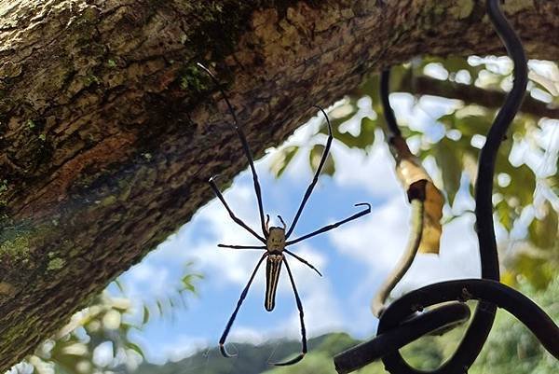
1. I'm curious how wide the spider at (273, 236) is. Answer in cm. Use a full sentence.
The span of the spider at (273, 236) from edge to edge is 7.6cm.
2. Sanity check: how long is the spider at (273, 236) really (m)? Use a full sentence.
Measured along its longest side, the spider at (273, 236) is about 0.155m.
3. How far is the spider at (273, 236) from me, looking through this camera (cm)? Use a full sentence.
The spider at (273, 236) lies at roughly 55.2cm from the camera.
